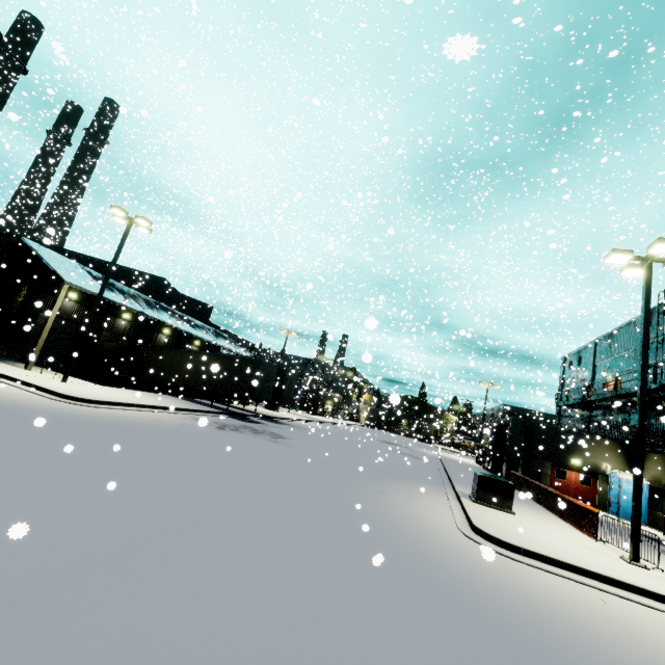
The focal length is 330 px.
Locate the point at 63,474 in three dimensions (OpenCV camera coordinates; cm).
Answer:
(-514, 271, 636)

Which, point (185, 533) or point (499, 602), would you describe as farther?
point (499, 602)

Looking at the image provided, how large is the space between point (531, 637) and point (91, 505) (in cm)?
700

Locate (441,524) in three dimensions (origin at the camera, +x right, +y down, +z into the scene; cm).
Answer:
(316, 558, 968)

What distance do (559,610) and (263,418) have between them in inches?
997

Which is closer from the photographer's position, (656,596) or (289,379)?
(656,596)

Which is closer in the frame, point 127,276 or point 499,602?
point 499,602

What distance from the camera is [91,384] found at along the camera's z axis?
64.1ft

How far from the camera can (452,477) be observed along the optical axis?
63.0 feet

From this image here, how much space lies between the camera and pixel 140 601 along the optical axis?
3.55 metres

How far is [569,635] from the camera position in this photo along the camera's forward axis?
5.17 metres

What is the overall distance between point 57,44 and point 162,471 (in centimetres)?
847

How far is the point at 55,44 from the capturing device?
17.7ft

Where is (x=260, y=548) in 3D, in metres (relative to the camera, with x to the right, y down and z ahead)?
(-1.18, 3.51, 5.41)

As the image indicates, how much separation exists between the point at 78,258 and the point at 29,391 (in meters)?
16.2

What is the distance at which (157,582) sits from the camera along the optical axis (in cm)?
392

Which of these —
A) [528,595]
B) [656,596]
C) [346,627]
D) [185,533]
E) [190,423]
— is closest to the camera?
[346,627]

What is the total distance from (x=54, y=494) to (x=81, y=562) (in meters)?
2.23

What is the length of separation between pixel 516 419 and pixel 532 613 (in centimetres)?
2340

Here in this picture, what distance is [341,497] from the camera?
9.85 meters

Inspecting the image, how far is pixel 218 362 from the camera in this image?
24.9 meters

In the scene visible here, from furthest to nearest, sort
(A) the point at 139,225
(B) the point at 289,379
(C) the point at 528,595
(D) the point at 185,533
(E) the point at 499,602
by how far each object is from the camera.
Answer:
(B) the point at 289,379 → (A) the point at 139,225 → (C) the point at 528,595 → (E) the point at 499,602 → (D) the point at 185,533

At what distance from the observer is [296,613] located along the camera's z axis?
3982 millimetres
